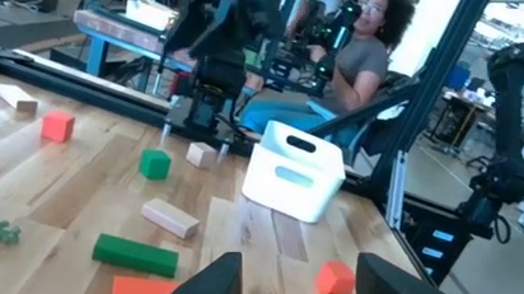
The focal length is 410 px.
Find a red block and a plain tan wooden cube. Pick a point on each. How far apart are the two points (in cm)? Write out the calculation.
Red block: pixel (57, 121), depth ≈ 54.4 cm
Plain tan wooden cube: pixel (159, 211), depth ≈ 45.9 cm
Difference in the image plane ≈ 19.7 cm
Depth difference = 54.4 − 45.9 = 8.5 cm
Total distance = √(difference in the image plane² + depth difference²) = √(19.7² + 8.5²) = 21.5 cm
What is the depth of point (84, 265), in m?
0.36
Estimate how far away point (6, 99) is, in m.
0.59
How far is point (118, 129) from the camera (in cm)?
65.8
